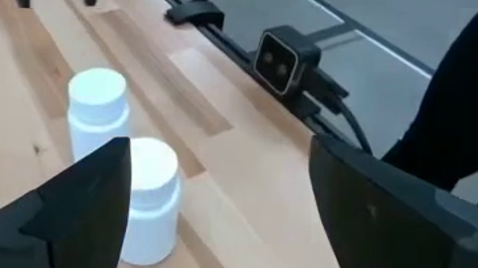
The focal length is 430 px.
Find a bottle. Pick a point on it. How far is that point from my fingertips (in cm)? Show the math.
Where the fingertips would meet: pixel (226, 156), depth ≈ 11.0 cm
Bottle: pixel (98, 109), depth ≈ 25.9 cm
Ahead = object depth − fingertip depth = 25.9 − 11.0 = 14.9 cm
Right of the fingertips ≈ -6.3 cm
Down from the fingertips ≈ -0.2 cm
Straight-line distance = √(ahead² + right² + down²) = √(14.9² + (-6.3)² + (-0.2)²) = 16.2 cm
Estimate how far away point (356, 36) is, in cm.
209.1
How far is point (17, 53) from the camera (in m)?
0.405
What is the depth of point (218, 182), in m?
0.303
